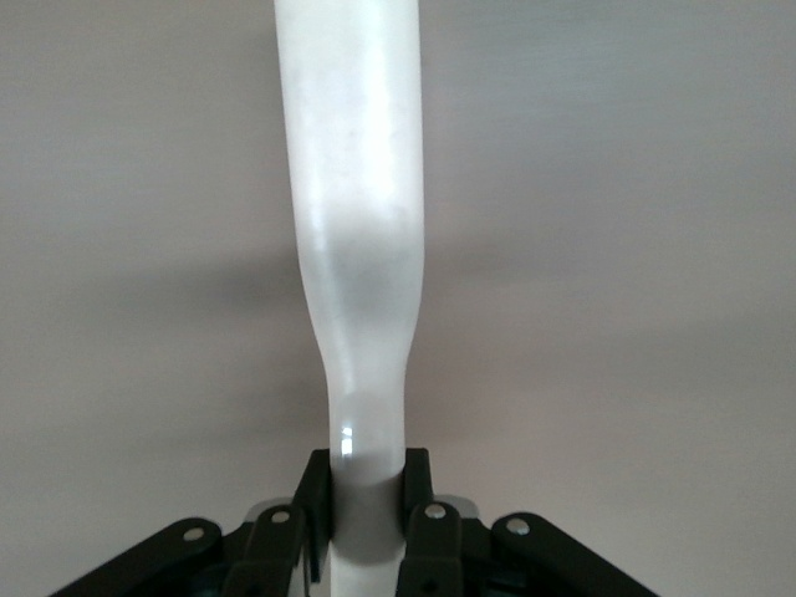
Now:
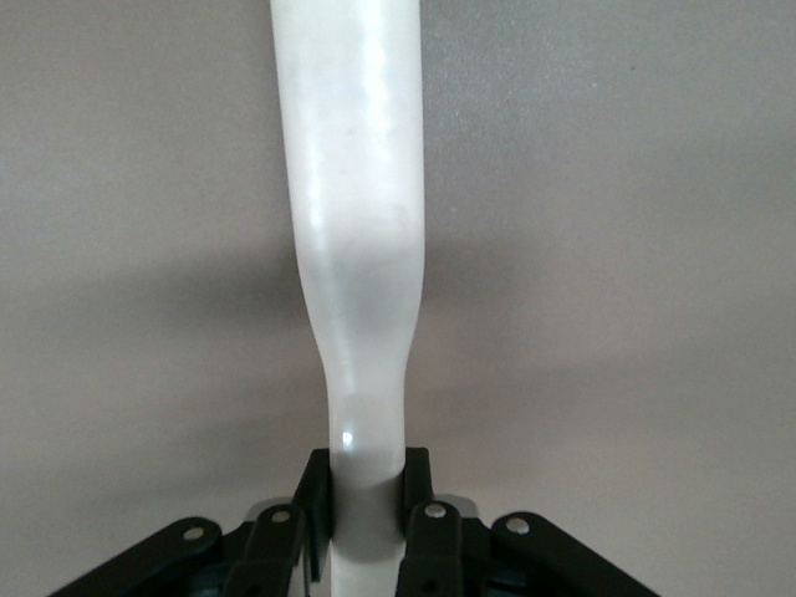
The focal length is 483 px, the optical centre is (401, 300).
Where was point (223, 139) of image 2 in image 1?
[430, 164]
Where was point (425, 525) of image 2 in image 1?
on the gripper
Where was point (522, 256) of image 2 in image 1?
[651, 259]
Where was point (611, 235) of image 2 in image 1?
[722, 245]
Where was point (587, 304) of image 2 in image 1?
[699, 297]
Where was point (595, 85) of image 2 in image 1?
[720, 129]
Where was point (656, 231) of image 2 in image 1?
[759, 243]
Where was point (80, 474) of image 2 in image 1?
[289, 414]
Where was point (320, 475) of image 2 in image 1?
on the gripper
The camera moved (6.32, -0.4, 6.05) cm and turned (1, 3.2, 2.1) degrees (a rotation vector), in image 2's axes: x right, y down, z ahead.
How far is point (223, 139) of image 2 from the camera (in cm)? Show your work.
In image 1: (430, 164)
Lens distortion: small
Corrected for the turn = (430, 164) rotated by (-1, -3.2, -2.1) degrees = (398, 173)
Disparity in x = 398 - 223 = 175 px
Pixels from centre = 398 - 401 = -3 px
Depth = (focal length · move right - pixels from centre · move ahead) / disparity = (483 · 6.32 - (-3) · 6.05) / 175 = (3052.56 - (-18.15)) / 175 = 3070.71 / 175 = 17.5 cm
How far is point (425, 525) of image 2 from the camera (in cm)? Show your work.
In image 1: it moves with the camera, so can't triangulate
Depth ≈ 11.2 cm
